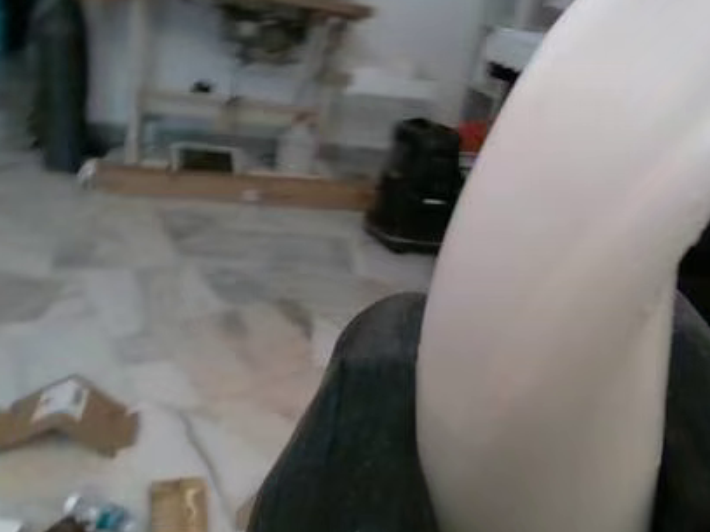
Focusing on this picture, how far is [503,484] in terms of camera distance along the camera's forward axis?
55 millimetres

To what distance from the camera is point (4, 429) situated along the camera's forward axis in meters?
1.237

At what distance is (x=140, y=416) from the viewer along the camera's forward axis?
4.424 ft

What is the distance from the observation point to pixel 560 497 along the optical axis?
55 mm

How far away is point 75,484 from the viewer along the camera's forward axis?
3.841ft

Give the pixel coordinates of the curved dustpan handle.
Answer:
[597,286]

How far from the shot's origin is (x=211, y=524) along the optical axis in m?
1.133

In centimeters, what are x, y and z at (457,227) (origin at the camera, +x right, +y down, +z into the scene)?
(0.9, -0.3, 6.2)

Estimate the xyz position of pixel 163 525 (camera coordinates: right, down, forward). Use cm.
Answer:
(-29.8, 40.6, 110.1)

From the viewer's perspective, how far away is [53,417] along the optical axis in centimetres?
122.1

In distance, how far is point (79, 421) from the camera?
1.233 m
